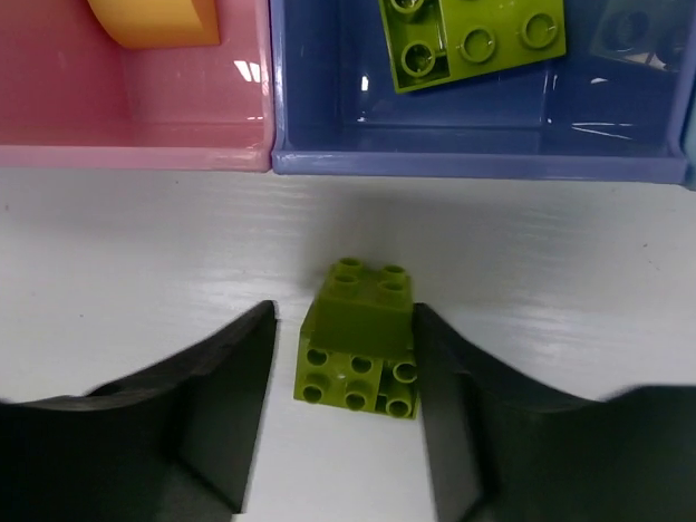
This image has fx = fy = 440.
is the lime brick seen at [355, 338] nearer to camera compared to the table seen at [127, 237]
Yep
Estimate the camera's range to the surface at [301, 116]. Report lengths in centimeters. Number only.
9.2
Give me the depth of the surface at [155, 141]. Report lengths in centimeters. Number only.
9.5
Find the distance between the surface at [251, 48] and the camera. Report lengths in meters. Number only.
0.142
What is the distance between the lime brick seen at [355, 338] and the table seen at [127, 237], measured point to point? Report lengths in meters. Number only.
0.100
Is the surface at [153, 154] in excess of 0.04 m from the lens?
Yep
